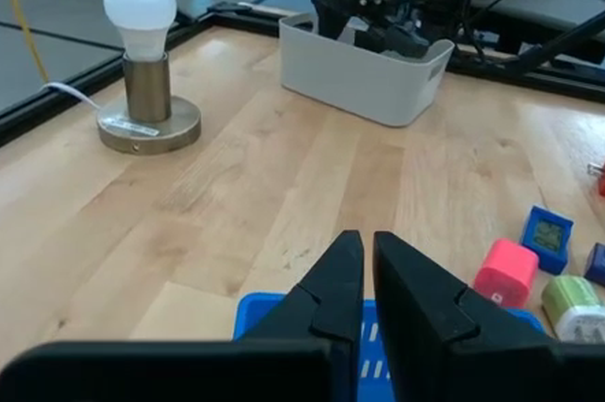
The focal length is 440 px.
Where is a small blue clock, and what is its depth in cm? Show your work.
Location: (545, 233)
Edge pixels: (523, 232), (567, 247)
Size in pixels = sqrt((567 - 523)**2 + (247 - 232)**2) = 46 px
True size ~ 3.6 cm
Distance from the camera = focal length * true size / size in pixels = 440 * 3.6 / 46 = 34.4 cm
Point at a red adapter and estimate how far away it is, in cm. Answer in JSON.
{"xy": [505, 275], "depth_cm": 29.2}
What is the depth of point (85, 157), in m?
0.393
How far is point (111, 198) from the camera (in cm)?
35.3
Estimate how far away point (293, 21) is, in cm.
57.9
